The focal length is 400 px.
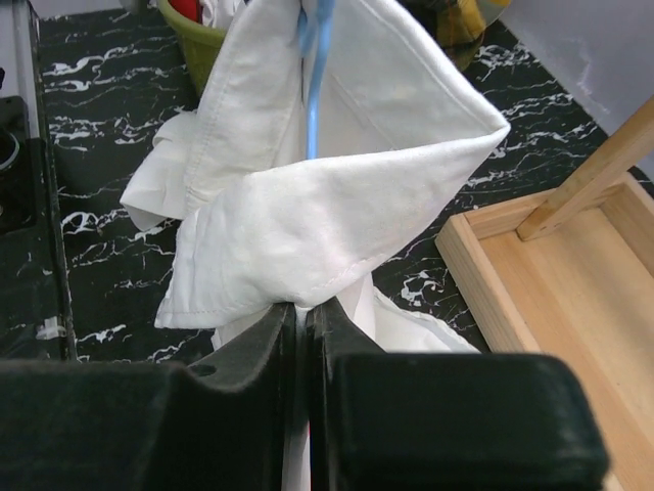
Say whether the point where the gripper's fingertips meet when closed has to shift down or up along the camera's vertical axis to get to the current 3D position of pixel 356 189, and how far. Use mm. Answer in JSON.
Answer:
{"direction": "up", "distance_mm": 34}

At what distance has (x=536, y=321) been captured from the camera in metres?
0.407

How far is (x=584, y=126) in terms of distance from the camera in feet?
1.849

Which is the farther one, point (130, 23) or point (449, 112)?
point (130, 23)

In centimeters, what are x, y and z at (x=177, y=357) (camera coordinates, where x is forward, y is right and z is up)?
(36.5, -13.7, -9.9)

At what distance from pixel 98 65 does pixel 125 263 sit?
0.315 metres

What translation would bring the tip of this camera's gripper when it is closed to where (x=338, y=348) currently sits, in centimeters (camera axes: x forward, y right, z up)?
(-6.4, 1.0, -0.4)

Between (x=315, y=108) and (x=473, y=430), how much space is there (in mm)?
140

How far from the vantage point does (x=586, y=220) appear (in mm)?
473

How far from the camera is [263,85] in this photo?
15.3 cm

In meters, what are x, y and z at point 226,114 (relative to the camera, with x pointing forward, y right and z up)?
(0.154, -0.039, 0.052)

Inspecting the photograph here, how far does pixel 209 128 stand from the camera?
6.18 inches

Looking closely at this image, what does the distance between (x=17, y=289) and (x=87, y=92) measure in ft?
0.905

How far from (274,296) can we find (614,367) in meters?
0.412

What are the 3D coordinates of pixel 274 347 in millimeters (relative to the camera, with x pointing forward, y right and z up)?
(87, -12, -21)

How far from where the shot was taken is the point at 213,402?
4.4 centimetres

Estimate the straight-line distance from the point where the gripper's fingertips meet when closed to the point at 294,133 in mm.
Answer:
67

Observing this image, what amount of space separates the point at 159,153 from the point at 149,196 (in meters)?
0.044

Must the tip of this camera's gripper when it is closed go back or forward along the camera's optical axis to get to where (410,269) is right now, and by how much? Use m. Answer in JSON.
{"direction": "forward", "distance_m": 0.279}

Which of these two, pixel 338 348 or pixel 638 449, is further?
pixel 338 348

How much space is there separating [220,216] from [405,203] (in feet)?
0.197

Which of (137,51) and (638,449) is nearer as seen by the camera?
(638,449)

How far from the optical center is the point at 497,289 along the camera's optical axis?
1.205 ft

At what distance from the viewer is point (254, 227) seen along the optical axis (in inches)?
4.81

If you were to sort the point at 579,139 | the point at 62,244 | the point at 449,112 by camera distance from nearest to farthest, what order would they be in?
the point at 449,112 → the point at 62,244 → the point at 579,139

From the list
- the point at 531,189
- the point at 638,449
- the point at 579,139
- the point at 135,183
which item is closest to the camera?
the point at 638,449

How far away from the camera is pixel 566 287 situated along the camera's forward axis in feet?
1.408
